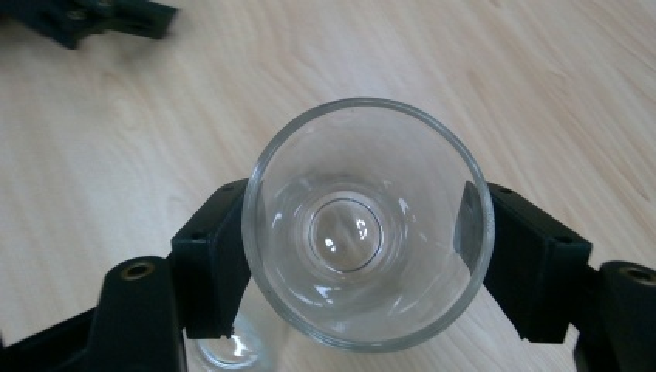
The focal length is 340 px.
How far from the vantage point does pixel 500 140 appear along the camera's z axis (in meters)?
0.236

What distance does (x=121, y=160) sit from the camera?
213 millimetres

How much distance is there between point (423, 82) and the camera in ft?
0.788

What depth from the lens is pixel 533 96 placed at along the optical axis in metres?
0.245

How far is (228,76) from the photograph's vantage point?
0.230 meters

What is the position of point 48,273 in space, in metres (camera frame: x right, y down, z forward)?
(-0.164, 0.052, 0.197)

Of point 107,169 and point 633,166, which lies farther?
point 633,166

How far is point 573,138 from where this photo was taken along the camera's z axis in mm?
241

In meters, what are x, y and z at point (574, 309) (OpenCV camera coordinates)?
(0.054, 0.027, 0.073)

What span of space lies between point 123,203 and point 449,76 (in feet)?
0.774

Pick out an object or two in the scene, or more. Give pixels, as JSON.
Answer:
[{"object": "clear drinking glass", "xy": [369, 225]}]

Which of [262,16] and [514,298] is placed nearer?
[514,298]

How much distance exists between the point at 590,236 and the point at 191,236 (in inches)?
10.26

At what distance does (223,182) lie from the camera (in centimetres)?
21.5

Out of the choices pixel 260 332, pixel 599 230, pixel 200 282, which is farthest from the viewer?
pixel 599 230

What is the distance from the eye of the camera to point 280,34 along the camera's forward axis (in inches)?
9.42

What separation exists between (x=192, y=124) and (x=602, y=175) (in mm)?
286

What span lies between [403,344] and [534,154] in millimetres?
215
